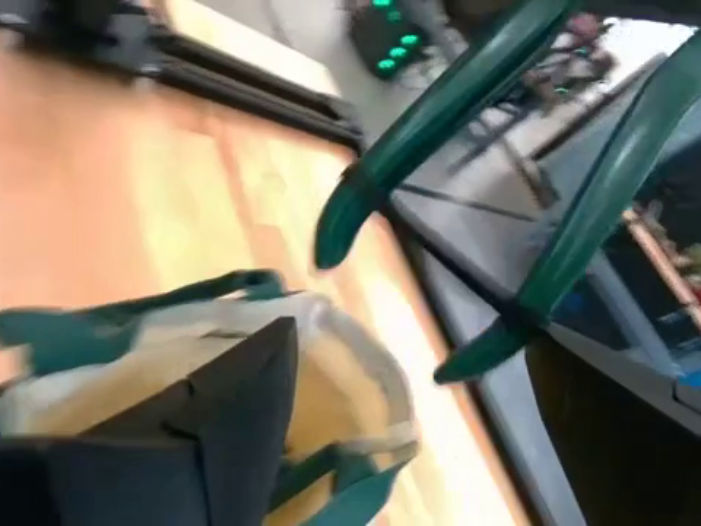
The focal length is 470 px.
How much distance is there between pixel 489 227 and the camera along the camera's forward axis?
3.407 meters

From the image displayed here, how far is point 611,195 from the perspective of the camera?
0.089m

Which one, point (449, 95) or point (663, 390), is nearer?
point (663, 390)

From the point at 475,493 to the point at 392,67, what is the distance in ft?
11.577

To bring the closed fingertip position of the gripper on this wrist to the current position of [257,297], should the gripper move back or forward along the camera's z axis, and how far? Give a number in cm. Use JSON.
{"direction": "forward", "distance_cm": 10.6}

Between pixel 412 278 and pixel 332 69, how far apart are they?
9.013 ft

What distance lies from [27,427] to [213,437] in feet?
0.353

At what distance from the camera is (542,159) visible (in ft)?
14.890

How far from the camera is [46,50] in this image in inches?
16.10

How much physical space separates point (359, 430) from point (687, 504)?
0.210 meters

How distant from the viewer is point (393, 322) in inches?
20.70

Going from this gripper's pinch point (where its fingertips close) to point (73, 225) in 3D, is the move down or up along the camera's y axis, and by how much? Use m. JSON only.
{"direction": "up", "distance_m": 0.044}

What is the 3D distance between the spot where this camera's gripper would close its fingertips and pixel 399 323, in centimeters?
42.6

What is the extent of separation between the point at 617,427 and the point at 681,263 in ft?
10.991

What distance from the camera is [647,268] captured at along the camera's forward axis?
9.022 ft

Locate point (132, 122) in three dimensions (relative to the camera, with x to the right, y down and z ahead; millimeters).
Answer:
(-195, -126, 431)

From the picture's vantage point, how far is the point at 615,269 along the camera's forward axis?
9.338 feet

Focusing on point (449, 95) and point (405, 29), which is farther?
point (405, 29)

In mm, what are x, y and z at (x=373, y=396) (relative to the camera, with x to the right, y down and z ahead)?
(13, 74, 262)

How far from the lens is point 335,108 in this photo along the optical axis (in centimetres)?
67.7

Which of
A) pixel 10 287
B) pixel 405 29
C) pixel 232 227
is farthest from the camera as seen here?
pixel 405 29

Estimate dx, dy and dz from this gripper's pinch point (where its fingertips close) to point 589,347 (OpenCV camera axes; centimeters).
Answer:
(2.9, -0.2, -2.2)

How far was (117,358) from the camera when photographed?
16.1 cm

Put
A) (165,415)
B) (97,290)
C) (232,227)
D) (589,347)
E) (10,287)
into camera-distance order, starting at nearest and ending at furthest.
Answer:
(165,415) < (589,347) < (10,287) < (97,290) < (232,227)

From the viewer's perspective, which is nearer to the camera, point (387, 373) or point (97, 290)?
point (387, 373)

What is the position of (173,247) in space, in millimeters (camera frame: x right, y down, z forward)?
(-141, -12, 385)

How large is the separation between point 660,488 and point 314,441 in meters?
0.232
